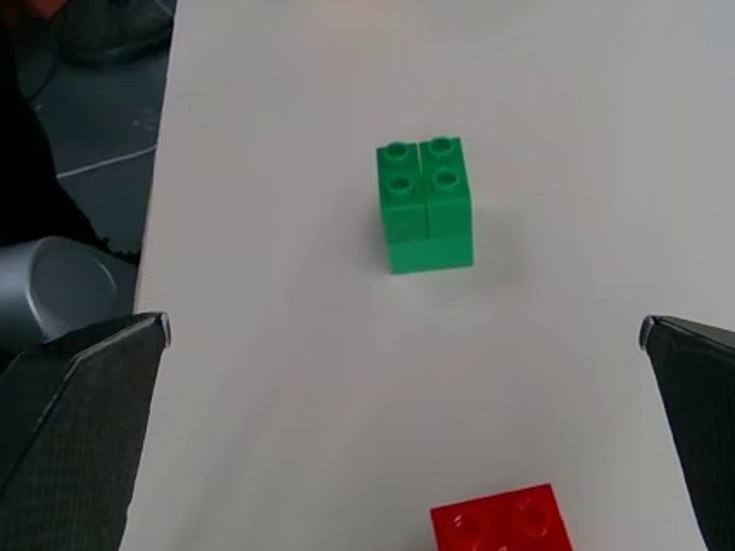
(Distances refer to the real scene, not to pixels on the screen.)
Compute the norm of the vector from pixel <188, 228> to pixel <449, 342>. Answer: 4.9 in
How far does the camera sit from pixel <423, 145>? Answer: 9.4 in
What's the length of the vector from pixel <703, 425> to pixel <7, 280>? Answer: 15.1 in
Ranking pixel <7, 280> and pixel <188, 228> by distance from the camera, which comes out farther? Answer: Pixel <7, 280>
